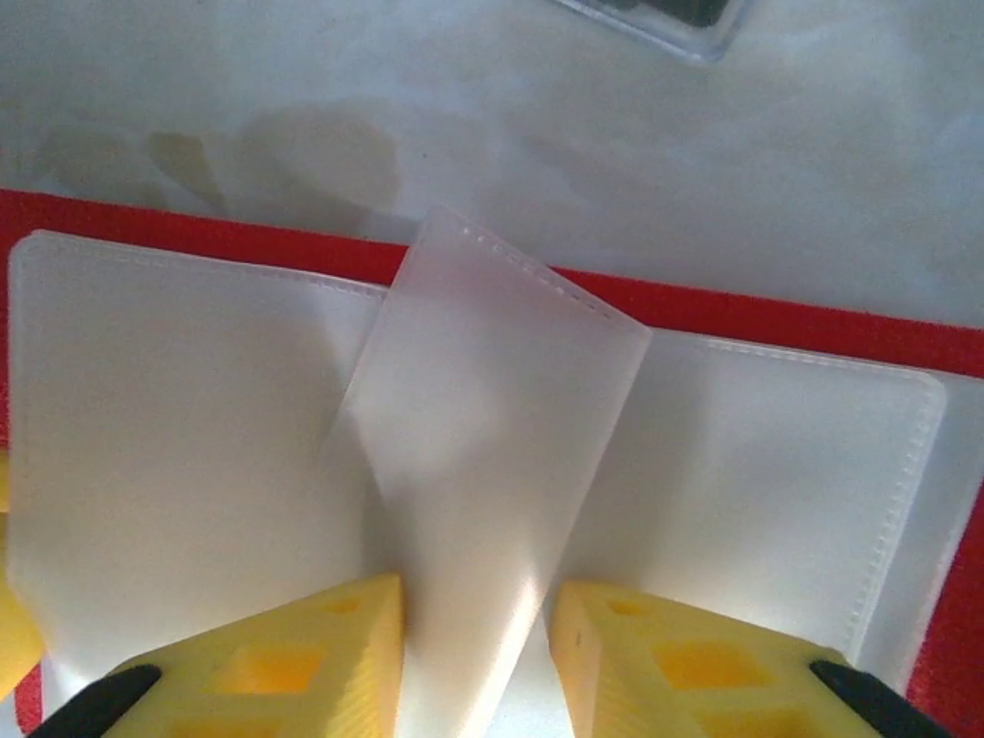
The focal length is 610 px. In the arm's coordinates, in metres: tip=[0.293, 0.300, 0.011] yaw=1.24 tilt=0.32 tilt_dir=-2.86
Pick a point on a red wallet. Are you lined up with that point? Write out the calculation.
Red wallet: pixel (154, 223)
Going straight down, the gripper lands at: (496, 604)
Offset right in the picture: about -0.052 m
Offset up in the picture: about 0.058 m
Picture right, in the arm's axes = (cos(yaw), sin(yaw)) = (cos(1.24), sin(1.24)) = (0.325, 0.946)
Picture up, in the arm's axes = (-sin(yaw), cos(yaw)) = (-0.946, 0.325)
Move = offset right * picture right + offset up * picture up = -0.052 * (0.325, 0.946) + 0.058 * (-0.946, 0.325) = (-0.072, -0.030) m
Goal = tip + move = (0.293, 0.300) + (-0.072, -0.030) = (0.221, 0.270) m
Distance to move = sqrt((-0.072)^2 + (-0.030)^2) = 0.078 m
Lined up (within 0.02 m)? 0.078 >= 0.02, so no
